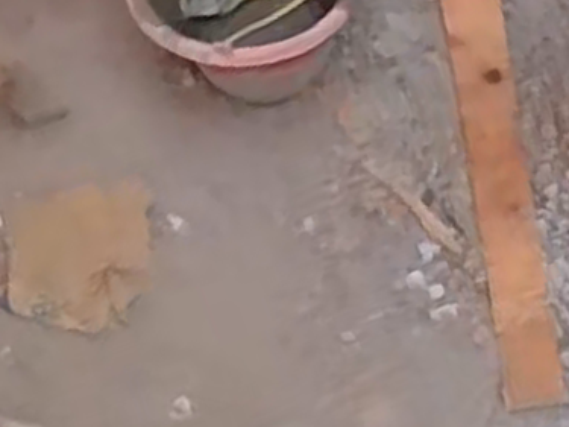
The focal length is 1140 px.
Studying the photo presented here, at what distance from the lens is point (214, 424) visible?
4.655 feet

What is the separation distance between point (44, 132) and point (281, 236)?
375 mm

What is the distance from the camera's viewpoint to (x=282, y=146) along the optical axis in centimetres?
157.7

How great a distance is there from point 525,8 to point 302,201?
1.442 feet

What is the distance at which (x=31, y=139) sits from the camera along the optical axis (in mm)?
1635

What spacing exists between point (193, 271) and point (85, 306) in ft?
0.461

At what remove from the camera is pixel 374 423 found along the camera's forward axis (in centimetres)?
140.2

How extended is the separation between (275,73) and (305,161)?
0.448 feet

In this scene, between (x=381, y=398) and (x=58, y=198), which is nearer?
(x=381, y=398)

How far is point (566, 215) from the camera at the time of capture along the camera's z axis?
59.04 inches

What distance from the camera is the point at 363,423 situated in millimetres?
1401

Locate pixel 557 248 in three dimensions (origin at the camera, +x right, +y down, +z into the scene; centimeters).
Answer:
(35.9, 4.7, 147.9)

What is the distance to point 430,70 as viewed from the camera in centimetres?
159.4

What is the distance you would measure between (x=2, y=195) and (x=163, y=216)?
0.757 feet

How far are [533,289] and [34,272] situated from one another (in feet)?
2.103

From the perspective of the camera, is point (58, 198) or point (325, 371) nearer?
point (325, 371)

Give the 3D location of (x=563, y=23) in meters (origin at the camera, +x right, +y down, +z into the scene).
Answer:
(0.407, -0.276, 1.619)

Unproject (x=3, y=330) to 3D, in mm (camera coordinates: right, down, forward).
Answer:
(-350, 145, 1507)

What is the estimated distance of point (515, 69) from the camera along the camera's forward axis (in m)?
1.580

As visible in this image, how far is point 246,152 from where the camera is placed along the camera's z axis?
1578 millimetres
